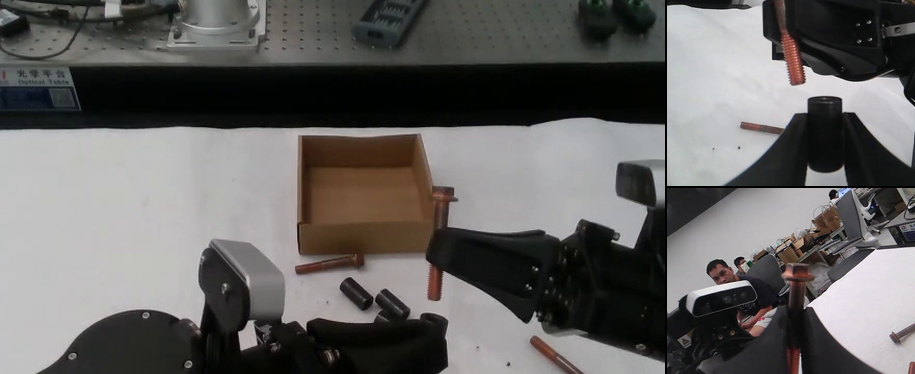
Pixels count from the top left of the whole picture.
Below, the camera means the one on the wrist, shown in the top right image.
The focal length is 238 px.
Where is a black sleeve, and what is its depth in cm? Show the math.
Pixel: (825, 109)
Edges: (824, 96), (826, 172)
Size in pixels = sqrt((826 - 824)^2 + (172 - 96)^2) = 76 px
Real size: about 3.3 cm
Distance = focal length * real size / size in pixels = 238 * 3.3 / 76 = 10.3 cm
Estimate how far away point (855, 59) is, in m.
0.14
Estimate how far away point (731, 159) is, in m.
0.29
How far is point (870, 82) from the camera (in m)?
0.68
